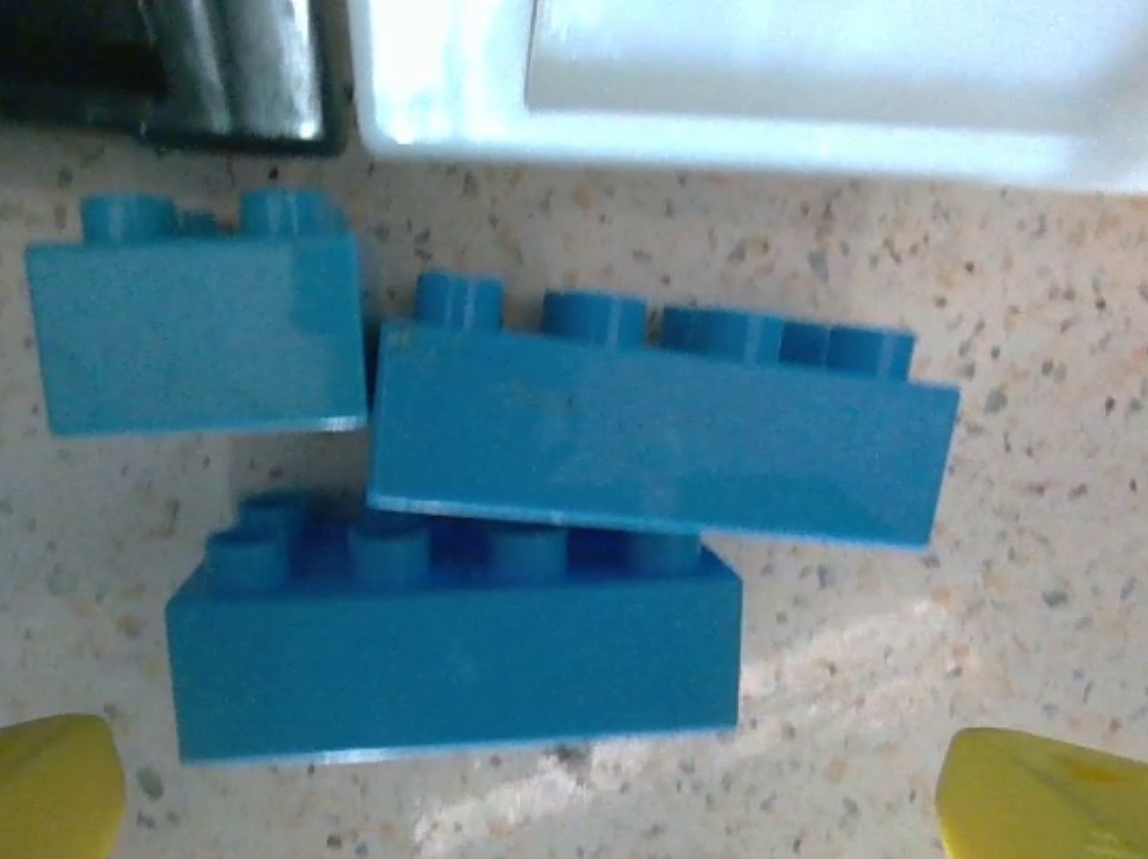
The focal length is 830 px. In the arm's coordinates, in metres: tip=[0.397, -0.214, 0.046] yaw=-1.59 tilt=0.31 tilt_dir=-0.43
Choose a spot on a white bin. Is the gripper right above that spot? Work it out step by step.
White bin: pixel (792, 66)
Spot straight below the gripper: (525, 764)
Offset right in the picture ≈ 0.024 m
Offset up in the picture ≈ 0.072 m
Picture right, in the arm's axes = (cos(yaw), sin(yaw)) = (cos(-1.59), sin(-1.59)) = (-0.019, -1.000)
Picture up, in the arm's axes = (-sin(yaw), cos(yaw)) = (1.000, -0.019)
Move = offset right × picture right + offset up × picture up = 0.024 × (-0.019, -1.000) + 0.072 × (1.000, -0.019) = (0.072, -0.025) m
Target = tip + move = (0.397, -0.214) + (0.072, -0.025) = (0.469, -0.239) m
Length of the move = √(0.072² + (-0.025)²) = 0.076 m
Lined up (within 0.02 m)? 0.076 ≥ 0.02, so no
